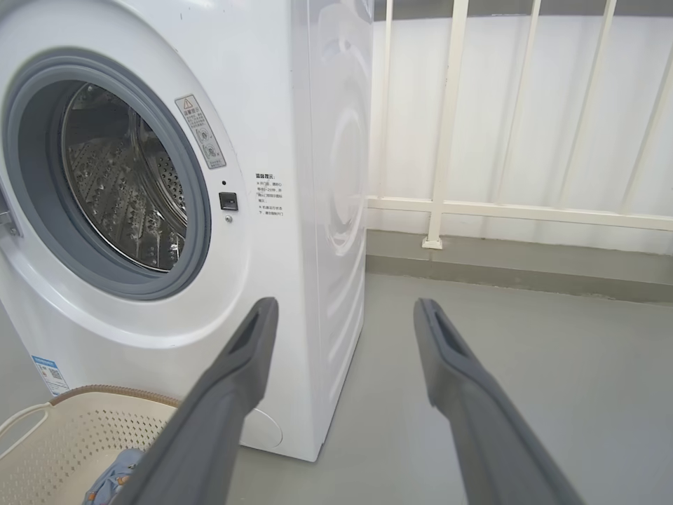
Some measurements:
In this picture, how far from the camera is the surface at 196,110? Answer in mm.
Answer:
368 millimetres.
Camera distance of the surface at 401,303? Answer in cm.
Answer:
105.5 centimetres.
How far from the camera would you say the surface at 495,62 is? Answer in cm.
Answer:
103.0 centimetres.
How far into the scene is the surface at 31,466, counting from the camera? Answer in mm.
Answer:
497 millimetres.
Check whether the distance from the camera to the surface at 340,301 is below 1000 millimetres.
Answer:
Yep.
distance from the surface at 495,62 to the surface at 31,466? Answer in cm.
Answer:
140.2 centimetres.
